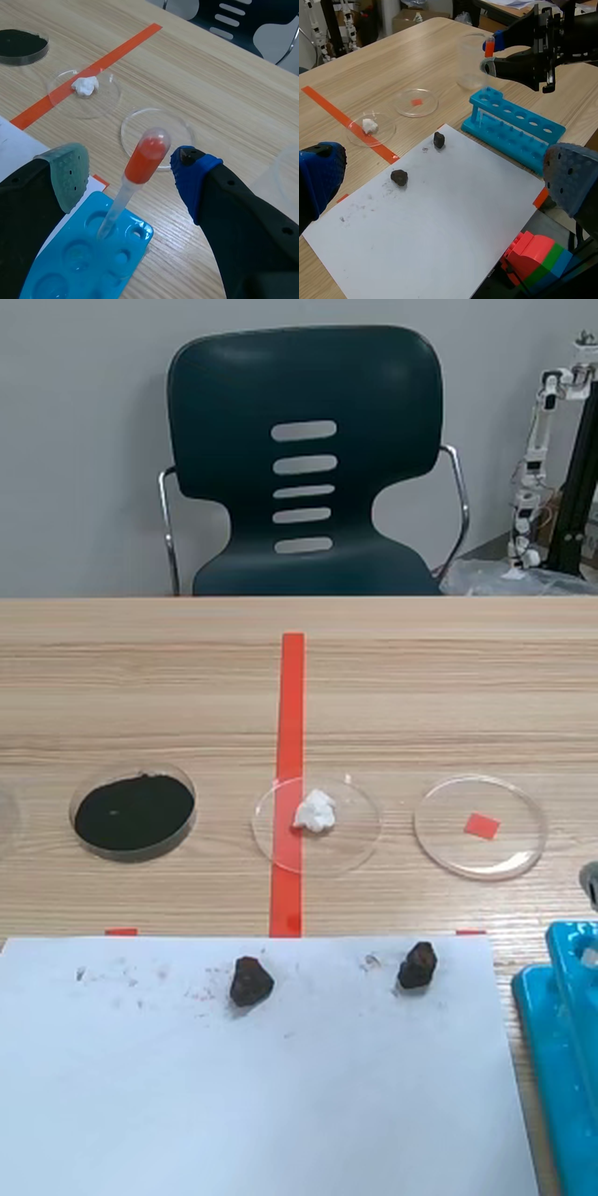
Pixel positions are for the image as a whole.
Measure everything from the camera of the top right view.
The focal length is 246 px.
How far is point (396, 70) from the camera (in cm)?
60.0
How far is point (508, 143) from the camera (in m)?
0.41
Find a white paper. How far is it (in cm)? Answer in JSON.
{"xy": [439, 212], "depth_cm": 34.1}
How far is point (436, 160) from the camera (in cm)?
40.5
